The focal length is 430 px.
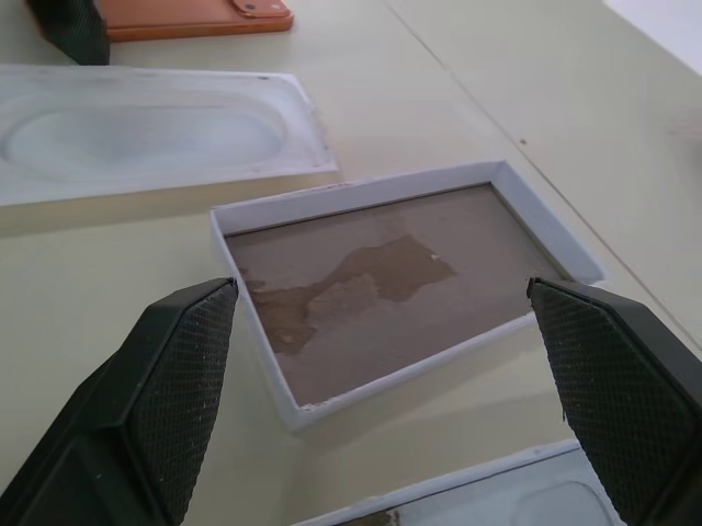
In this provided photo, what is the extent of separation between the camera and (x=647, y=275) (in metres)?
0.257

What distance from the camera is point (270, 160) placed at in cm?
22.7

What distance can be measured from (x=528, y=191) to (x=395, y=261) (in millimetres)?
107

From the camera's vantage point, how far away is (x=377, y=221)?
0.731 feet

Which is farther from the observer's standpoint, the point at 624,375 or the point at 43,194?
the point at 43,194

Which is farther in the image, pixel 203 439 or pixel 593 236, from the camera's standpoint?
pixel 593 236

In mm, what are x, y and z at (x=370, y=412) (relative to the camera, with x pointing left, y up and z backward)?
(-9, -53, -154)

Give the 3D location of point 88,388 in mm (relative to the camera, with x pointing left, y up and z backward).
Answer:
(36, -17, -59)

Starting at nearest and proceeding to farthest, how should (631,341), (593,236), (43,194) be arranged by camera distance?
(631,341) < (43,194) < (593,236)

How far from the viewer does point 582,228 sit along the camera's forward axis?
0.879 feet

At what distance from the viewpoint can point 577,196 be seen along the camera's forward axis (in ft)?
0.947

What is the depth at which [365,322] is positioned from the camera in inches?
7.14

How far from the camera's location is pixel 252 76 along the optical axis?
27.2 centimetres

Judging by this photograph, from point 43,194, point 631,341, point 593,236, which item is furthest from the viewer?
point 593,236

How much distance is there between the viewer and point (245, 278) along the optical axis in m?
0.179

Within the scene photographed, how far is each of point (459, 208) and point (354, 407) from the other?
139 mm

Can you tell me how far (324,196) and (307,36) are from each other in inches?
7.23

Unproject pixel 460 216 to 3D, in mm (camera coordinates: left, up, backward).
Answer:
(-65, 26, -244)

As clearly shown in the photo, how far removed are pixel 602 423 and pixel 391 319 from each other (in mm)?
115

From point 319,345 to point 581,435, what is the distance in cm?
10.3

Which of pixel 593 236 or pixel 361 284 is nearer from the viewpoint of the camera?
pixel 361 284

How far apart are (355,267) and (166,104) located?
0.455 feet

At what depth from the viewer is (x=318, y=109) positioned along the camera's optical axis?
0.268 metres
